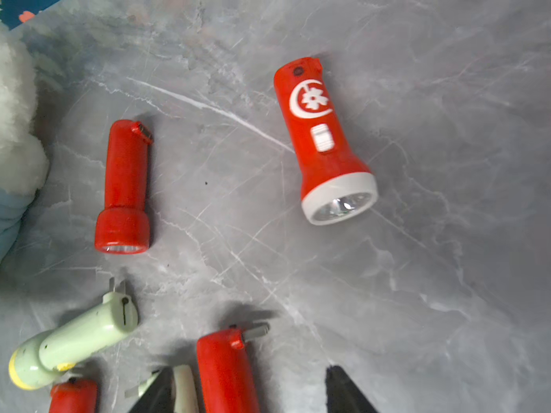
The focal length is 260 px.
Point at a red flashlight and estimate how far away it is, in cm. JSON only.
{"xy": [340, 192], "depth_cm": 16.2}
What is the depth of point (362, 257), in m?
0.187
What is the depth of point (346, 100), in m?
0.210
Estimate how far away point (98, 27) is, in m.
0.358
